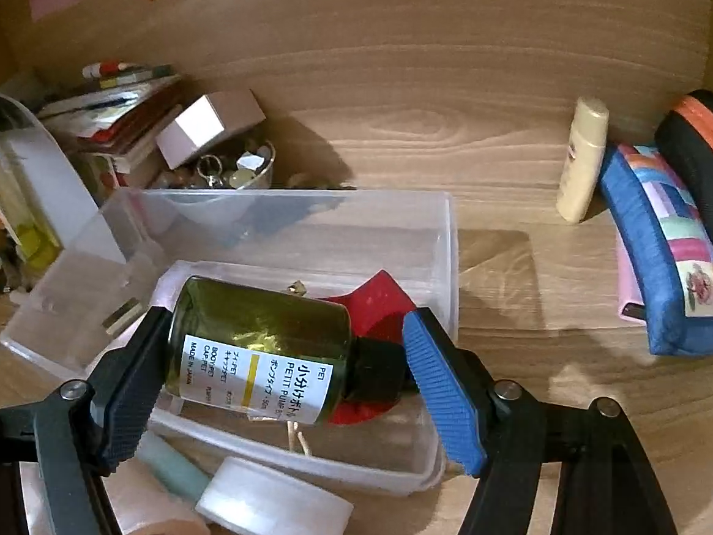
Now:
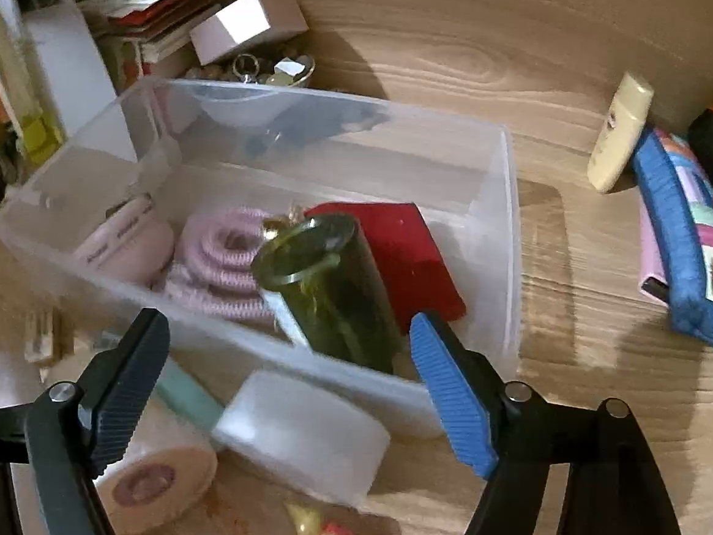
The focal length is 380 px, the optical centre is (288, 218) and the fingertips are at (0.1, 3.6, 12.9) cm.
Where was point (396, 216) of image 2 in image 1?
[371, 285]
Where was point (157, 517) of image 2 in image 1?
out of view
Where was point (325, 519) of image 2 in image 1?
out of view
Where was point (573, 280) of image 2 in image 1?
[545, 323]
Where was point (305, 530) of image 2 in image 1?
out of view
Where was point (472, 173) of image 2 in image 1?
[428, 241]
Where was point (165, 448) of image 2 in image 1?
[162, 521]
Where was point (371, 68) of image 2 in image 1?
[330, 145]
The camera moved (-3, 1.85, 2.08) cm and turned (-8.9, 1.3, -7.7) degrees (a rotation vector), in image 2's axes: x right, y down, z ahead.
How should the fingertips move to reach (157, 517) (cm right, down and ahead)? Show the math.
Match in image 1: out of view, so can't triangulate
Depth ~ 12.5 cm
Right of the camera ~ -6.0 cm
Down from the camera ~ 13.6 cm
From the fingertips = (right, down, depth) - fingertips = (-6.0, 13.6, 12.5) - (0.1, 3.6, 12.9) = (-6.1, 10.0, -0.4) cm
If I closed now, would that point be between the fingertips? no
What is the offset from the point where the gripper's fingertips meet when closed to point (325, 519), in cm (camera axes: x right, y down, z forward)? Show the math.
Match in image 1: out of view, so can't triangulate
Depth ~ 12.8 cm
Right of the camera ~ 1.6 cm
Down from the camera ~ 13.3 cm
From the fingertips = (right, down, depth) - fingertips = (1.6, 13.3, 12.8) - (0.1, 3.6, 12.9) = (1.5, 9.7, -0.1) cm
If I closed now, would that point be between the fingertips? no
